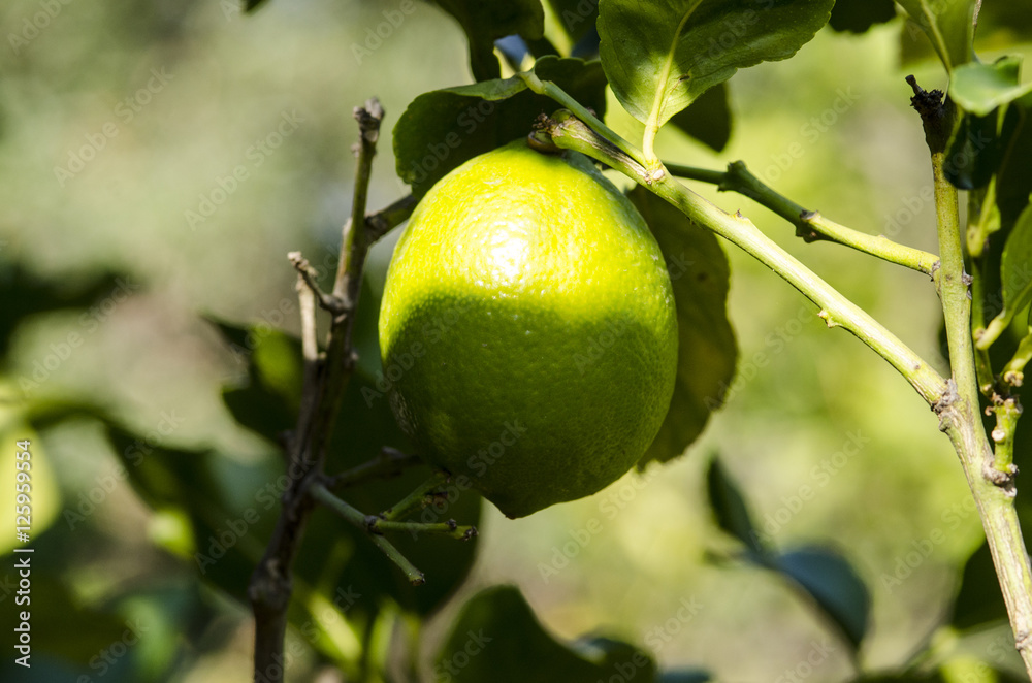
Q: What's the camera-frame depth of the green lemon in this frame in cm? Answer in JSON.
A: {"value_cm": 22.9}
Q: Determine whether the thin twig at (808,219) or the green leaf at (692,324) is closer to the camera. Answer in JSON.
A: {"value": "thin twig"}
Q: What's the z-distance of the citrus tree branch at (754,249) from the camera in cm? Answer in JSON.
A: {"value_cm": 20.8}
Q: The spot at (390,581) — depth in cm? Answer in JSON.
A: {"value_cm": 33.5}
